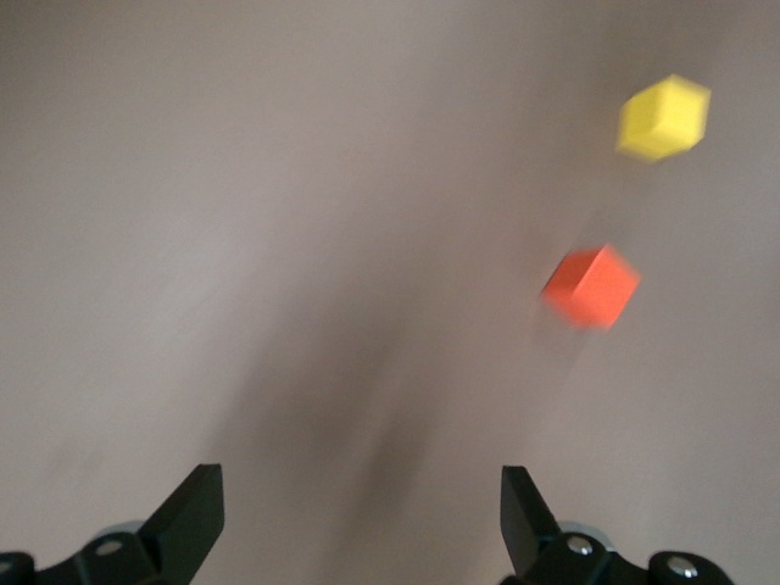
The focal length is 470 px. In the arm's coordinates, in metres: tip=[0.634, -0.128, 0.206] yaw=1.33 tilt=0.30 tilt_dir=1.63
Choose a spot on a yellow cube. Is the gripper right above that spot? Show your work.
Yellow cube: pixel (664, 118)
Spot straight below the gripper: (302, 378)
Offset right in the picture ~ 0.332 m
Offset up in the picture ~ 0.222 m
Picture right, in the arm's axes = (cos(yaw), sin(yaw)) = (cos(1.33), sin(1.33)) = (0.238, 0.971)
Picture up, in the arm's axes = (-sin(yaw), cos(yaw)) = (-0.971, 0.238)
Move = offset right * picture right + offset up * picture up = 0.332 * (0.238, 0.971) + 0.222 * (-0.971, 0.238) = (-0.137, 0.375) m
Goal = tip + move = (0.634, -0.128) + (-0.137, 0.375) = (0.497, 0.247) m
Distance to move = sqrt((-0.137)**2 + 0.375**2) = 0.399 m
Lined up (within 0.02 m)? 0.399 >= 0.02, so no
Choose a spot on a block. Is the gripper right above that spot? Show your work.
Block: pixel (591, 285)
Spot straight below the gripper: (302, 378)
Offset right in the picture ~ 0.239 m
Offset up in the picture ~ 0.069 m
Picture right, in the arm's axes = (cos(yaw), sin(yaw)) = (cos(1.33), sin(1.33)) = (0.238, 0.971)
Picture up, in the arm's axes = (-sin(yaw), cos(yaw)) = (-0.971, 0.238)
Move = offset right * picture right + offset up * picture up = 0.239 * (0.238, 0.971) + 0.069 * (-0.971, 0.238) = (-0.010, 0.248) m
Goal = tip + move = (0.634, -0.128) + (-0.010, 0.248) = (0.624, 0.120) m
Distance to move = sqrt((-0.010)**2 + 0.248**2) = 0.248 m
Lined up (within 0.02 m)? 0.248 >= 0.02, so no
